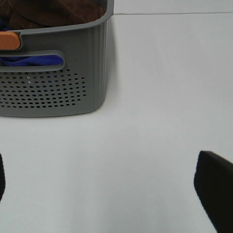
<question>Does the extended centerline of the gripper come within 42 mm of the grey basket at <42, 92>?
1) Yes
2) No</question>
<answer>2) No</answer>
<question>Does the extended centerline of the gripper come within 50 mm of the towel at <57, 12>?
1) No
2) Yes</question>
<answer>1) No</answer>
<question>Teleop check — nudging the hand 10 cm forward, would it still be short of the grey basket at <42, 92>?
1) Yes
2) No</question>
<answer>1) Yes</answer>
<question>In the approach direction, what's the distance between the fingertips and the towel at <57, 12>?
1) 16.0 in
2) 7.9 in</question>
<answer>1) 16.0 in</answer>
